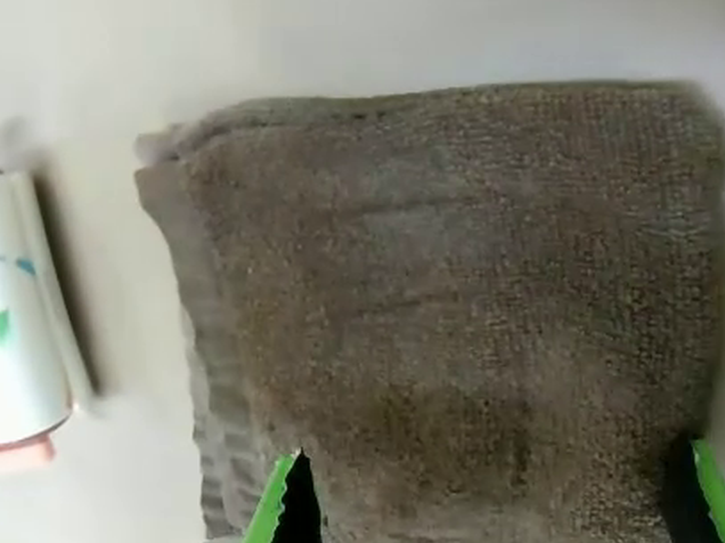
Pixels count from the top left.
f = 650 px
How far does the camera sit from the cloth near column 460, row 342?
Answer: It's roughly 15.5 centimeters from the lens.
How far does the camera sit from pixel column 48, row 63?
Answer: It's roughly 22.3 centimeters from the lens.
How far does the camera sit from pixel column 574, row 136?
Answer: It's roughly 12.4 centimeters from the lens.
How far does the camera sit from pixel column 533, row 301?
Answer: It's roughly 14.2 centimeters from the lens.
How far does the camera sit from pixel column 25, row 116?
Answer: It's roughly 24.2 centimeters from the lens.
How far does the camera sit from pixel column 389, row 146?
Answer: It's roughly 14.9 centimeters from the lens.
